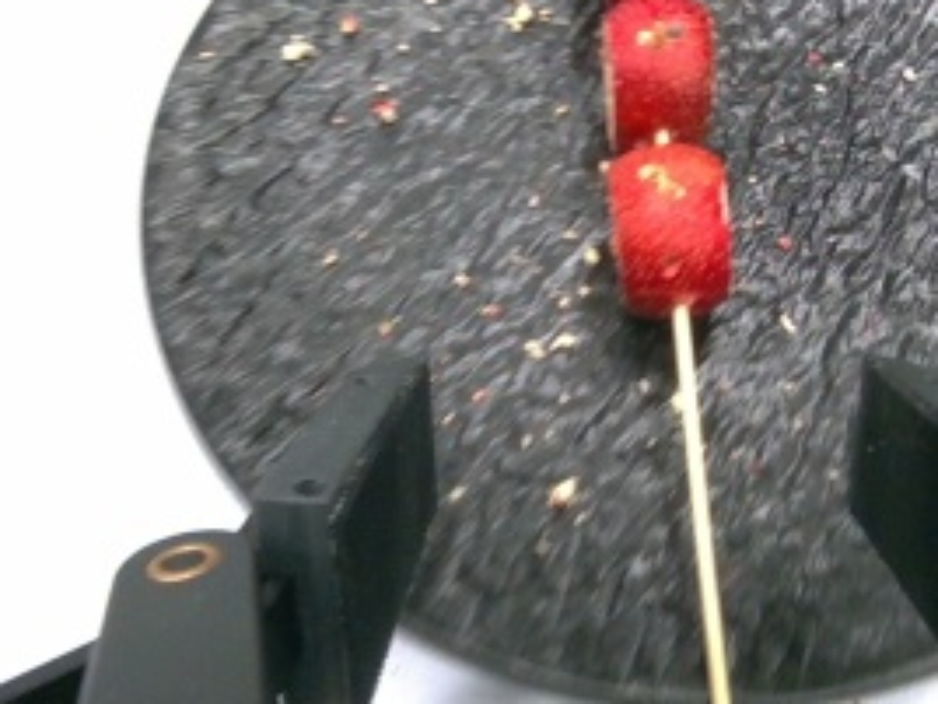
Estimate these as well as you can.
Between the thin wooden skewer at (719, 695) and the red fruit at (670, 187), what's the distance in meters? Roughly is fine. Looks like 0.08 m.
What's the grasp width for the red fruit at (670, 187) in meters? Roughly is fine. It measures about 0.02 m.
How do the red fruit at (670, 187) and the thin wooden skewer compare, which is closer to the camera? Should be the thin wooden skewer.
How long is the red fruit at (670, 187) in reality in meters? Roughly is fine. It comes to about 0.03 m.
